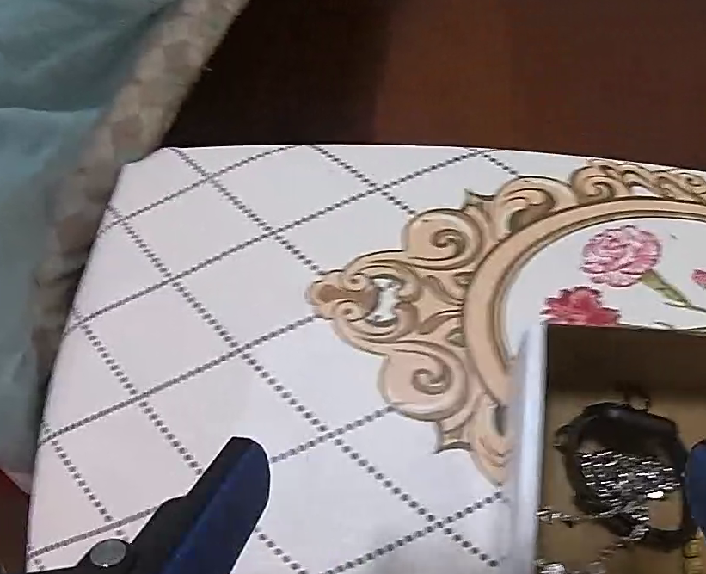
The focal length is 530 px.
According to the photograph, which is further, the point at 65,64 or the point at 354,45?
the point at 354,45

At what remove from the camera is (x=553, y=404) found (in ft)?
0.729

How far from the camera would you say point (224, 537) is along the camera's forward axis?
9.4 cm

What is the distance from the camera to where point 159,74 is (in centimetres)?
39.5

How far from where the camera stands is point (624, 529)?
0.622ft

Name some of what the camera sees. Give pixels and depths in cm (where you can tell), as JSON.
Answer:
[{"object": "silver chain", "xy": [621, 471]}, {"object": "table", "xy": [265, 308], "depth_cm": 26.8}]

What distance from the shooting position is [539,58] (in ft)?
3.087

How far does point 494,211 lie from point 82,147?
0.272 m

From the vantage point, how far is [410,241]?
0.897ft

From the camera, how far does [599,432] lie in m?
0.193

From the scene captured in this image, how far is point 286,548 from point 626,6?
1.302m

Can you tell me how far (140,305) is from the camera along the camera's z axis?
280mm

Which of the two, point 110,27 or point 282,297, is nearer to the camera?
point 282,297

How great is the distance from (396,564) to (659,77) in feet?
3.523

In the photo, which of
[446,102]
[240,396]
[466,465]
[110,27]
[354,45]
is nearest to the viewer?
[466,465]

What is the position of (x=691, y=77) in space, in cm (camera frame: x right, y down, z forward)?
(69.4, -45.7, 88.7)

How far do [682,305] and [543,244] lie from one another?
0.267ft

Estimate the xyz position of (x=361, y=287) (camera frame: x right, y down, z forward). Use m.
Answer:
(0.004, 0.000, 0.266)
